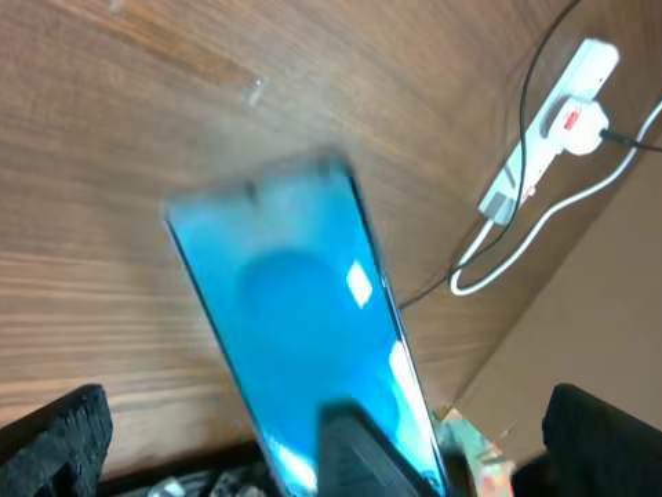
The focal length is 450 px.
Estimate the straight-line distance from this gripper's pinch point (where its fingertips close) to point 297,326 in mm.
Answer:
75

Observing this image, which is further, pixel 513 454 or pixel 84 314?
pixel 513 454

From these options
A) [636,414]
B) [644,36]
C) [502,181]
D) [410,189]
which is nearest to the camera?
[410,189]

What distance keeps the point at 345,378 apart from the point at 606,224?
0.781 m

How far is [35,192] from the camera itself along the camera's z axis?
0.222 m

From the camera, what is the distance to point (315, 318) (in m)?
0.168

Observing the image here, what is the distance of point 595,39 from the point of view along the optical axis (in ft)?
1.447

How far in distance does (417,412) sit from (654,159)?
79.2 cm

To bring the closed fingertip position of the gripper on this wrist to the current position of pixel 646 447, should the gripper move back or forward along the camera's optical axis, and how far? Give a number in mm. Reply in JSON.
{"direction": "back", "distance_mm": 29}

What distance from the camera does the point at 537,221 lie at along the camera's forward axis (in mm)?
640

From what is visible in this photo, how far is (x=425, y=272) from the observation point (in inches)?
20.55

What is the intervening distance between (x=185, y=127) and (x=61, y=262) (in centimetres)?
10.4

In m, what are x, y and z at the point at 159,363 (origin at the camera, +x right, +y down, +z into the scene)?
(-0.132, 0.089, 0.343)

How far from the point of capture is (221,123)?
263mm

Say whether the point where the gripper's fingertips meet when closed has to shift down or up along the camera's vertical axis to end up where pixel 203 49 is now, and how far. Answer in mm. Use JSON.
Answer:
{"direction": "up", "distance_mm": 138}

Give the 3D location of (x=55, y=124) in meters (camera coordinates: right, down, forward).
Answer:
(-0.131, -0.059, 0.211)

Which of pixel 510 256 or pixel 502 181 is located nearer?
pixel 502 181

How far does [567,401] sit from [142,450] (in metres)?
0.401

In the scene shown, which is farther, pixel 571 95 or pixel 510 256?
pixel 510 256

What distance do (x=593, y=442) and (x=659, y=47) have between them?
67.9 cm

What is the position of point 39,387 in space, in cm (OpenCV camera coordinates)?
(-19.0, 9.1, 28.9)

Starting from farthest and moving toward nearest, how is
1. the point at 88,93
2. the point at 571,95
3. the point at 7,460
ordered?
the point at 571,95 > the point at 88,93 > the point at 7,460

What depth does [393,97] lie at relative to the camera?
33.4 centimetres

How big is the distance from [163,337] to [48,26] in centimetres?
21.4

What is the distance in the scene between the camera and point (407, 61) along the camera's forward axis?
1.060 feet

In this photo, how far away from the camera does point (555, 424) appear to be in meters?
0.092

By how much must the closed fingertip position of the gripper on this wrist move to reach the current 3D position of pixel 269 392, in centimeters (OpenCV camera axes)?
(-2.3, 2.2, 7.8)
